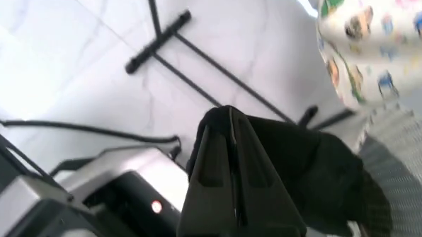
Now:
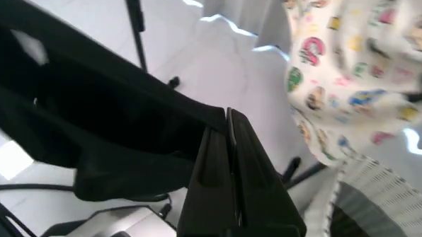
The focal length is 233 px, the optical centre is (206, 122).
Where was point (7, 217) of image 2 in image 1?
[9, 149]
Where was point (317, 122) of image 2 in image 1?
[353, 56]
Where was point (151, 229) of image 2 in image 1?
[161, 170]
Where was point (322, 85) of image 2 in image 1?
[373, 3]
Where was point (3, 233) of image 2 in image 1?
[4, 163]
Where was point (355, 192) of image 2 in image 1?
[376, 144]
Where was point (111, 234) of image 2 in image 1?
[121, 172]
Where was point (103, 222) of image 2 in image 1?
[111, 161]
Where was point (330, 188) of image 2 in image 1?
[354, 138]
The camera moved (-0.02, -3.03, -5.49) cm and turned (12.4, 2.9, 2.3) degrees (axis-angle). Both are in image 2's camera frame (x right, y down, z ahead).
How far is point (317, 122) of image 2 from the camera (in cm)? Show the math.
In image 1: (353, 56)
Lens distortion: small
With the camera's turn undone = (353, 56) rotated by (-12.4, -2.9, -2.3) degrees = (330, 104)
Disparity in y = 104 - 122 = -18 px
Pixels from centre = 104 - 122 = -18 px
Depth = (focal length * move down - pixels from centre * move ahead) / disparity = (233 * (-3.03) - (-18) * (-5.49)) / (-18) = (-705.99 - 98.82) / (-18) = -804.81 / (-18) = 44.7 cm
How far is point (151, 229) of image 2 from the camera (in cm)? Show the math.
In image 1: (161, 170)
Lens distortion: small
With the camera's turn undone = (161, 170) rotated by (-12.4, -2.9, -2.3) degrees = (148, 229)
Disparity in x = 148 - 151 = -3 px, too small to triangulate
Estimated depth: about 65.4 cm
